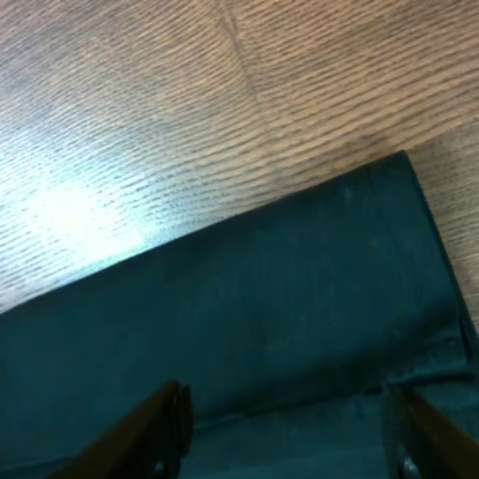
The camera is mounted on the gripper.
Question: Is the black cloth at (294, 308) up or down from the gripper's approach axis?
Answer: down

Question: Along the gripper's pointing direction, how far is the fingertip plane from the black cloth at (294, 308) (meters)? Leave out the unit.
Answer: 0.091

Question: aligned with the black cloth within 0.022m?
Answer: no

